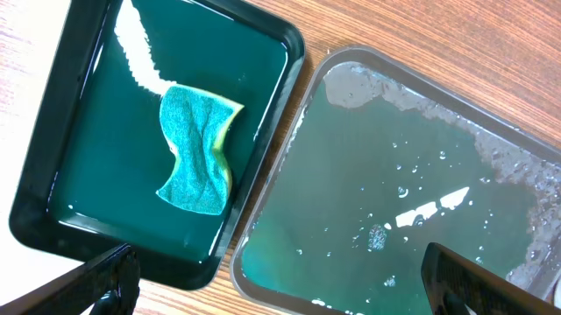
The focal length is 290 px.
**Question:** distance left right from fingers to the sponge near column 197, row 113?
a. 73 millimeters to the right
b. 73 millimeters to the left
**Answer:** b

**Question:** How far ahead, along the approach direction, is the dark tray near column 226, row 49 from the gripper fingers?
a. 1036 millimeters
b. 622 millimeters
c. 373 millimeters
d. 224 millimeters
**Answer:** d

**Question:** Along the line the hand is pointing, how far ahead of the fingertips does the sponge lie?
a. 29 millimeters
b. 95 millimeters
c. 174 millimeters
d. 52 millimeters
**Answer:** c

